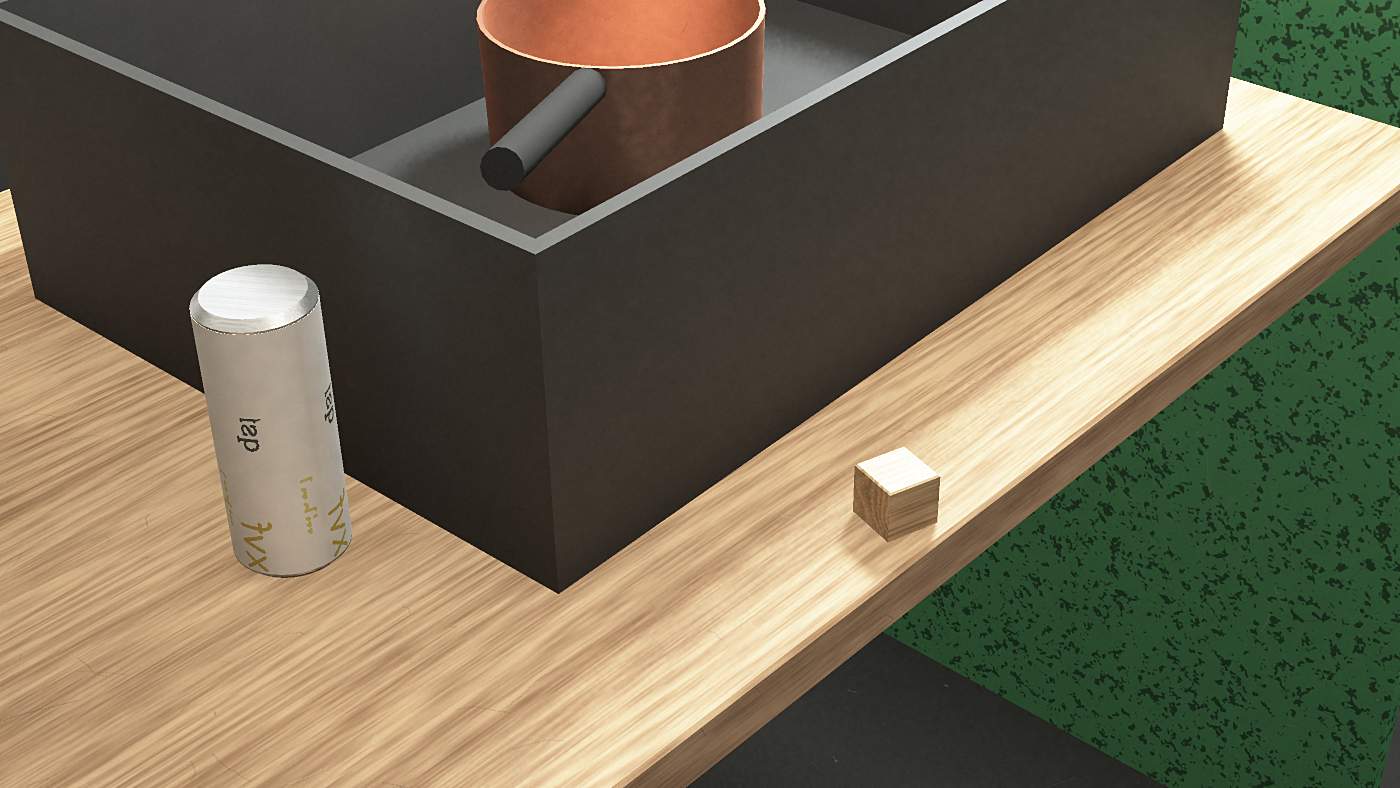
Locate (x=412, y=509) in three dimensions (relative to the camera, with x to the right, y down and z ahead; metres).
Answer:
(-0.133, 0.054, 0.910)

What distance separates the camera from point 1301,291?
1.109 m

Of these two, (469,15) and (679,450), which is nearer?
(679,450)

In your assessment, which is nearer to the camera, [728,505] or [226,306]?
[226,306]

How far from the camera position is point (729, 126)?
113.8cm

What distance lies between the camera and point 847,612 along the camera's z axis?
848mm

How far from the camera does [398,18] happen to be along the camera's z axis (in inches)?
47.22

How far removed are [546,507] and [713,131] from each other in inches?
14.29

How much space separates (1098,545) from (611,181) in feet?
2.440

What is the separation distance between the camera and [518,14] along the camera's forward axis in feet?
3.968

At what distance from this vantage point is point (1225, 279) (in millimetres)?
1078

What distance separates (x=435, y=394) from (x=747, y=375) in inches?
5.88

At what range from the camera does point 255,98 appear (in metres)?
1.136

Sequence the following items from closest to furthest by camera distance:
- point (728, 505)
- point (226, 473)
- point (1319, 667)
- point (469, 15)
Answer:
point (226, 473), point (728, 505), point (469, 15), point (1319, 667)

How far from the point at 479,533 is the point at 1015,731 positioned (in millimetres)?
1062

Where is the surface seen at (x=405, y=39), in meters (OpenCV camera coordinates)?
(-0.181, -0.218, 1.210)

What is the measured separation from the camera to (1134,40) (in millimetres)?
1097
